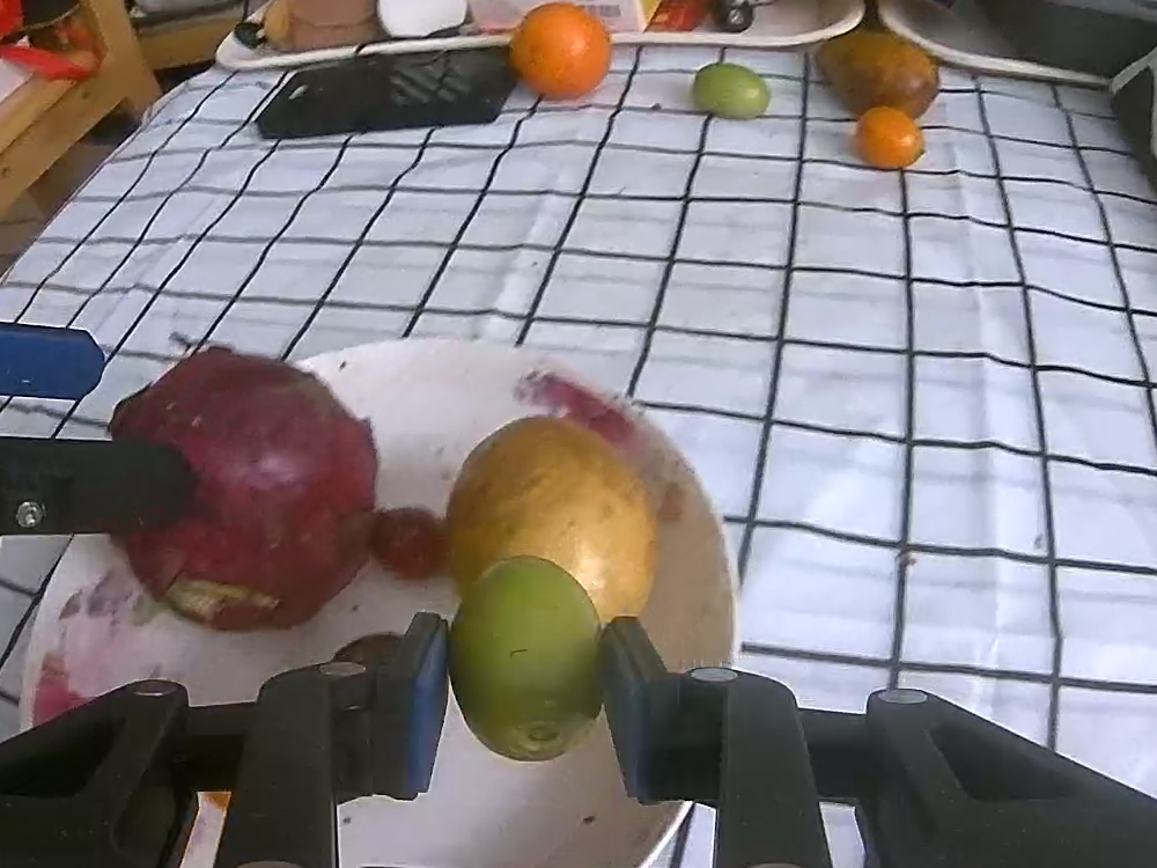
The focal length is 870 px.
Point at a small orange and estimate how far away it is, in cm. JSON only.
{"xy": [559, 46], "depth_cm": 40.3}
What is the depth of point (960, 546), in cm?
22.9
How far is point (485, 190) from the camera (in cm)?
38.7
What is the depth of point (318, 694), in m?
0.090
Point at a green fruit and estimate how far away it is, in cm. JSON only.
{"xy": [521, 642], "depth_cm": 13.2}
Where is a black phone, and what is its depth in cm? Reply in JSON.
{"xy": [366, 94], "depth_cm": 45.7}
